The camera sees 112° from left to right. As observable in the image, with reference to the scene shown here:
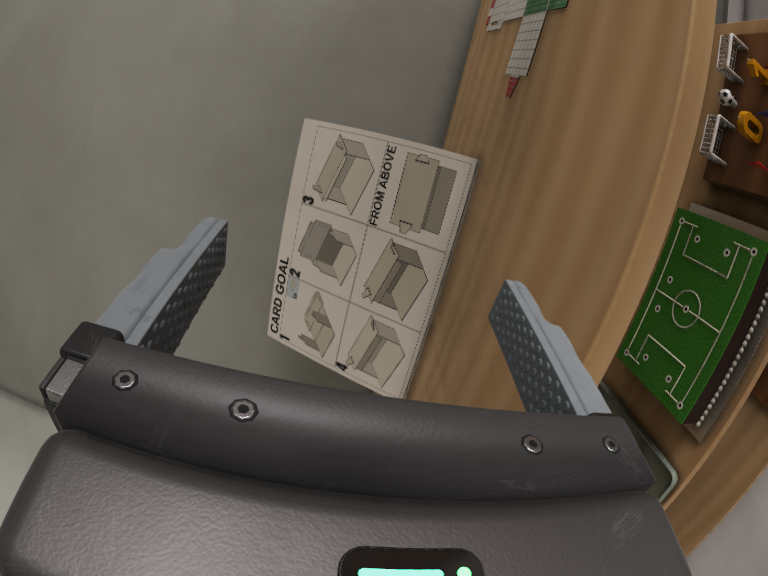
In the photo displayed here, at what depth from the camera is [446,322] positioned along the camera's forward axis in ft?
1.762

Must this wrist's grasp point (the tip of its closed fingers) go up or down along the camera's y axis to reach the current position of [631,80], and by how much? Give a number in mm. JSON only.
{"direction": "up", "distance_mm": 143}

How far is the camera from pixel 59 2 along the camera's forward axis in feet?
1.744

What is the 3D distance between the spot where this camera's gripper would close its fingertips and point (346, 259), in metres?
0.493

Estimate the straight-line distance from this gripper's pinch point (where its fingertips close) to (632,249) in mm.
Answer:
172

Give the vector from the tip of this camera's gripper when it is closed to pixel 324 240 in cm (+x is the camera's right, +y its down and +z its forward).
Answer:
(-9.3, -7.3, 49.7)

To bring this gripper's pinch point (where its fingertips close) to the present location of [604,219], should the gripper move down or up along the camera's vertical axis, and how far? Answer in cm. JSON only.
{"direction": "up", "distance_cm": 4.1}

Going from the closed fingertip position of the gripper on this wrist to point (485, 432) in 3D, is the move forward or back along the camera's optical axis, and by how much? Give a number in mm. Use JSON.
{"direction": "back", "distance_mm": 87}

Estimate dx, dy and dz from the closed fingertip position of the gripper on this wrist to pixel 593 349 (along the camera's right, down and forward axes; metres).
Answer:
(0.146, 0.047, 0.081)

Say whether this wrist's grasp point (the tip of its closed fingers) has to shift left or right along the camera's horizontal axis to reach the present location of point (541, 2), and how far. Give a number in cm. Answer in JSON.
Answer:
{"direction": "right", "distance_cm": 19.8}

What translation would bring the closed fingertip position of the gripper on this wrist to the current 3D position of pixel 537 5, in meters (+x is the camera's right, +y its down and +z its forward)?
(0.197, -0.343, 0.222)

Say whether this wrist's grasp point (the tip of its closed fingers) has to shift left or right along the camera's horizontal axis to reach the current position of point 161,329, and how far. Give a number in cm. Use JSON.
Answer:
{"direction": "left", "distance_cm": 5.0}

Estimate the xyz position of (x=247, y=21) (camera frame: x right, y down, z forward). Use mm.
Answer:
(-275, -536, 634)

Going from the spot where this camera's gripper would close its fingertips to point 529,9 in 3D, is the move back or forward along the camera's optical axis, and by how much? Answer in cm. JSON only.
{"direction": "forward", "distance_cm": 24.5}

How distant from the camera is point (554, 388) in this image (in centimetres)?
10.7

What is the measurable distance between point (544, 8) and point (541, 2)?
0.063 ft

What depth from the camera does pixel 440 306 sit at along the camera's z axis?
0.578 m

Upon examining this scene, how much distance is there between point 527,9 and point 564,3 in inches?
4.51

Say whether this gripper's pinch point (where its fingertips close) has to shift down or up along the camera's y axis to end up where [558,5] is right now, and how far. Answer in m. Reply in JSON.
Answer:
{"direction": "up", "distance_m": 0.301}
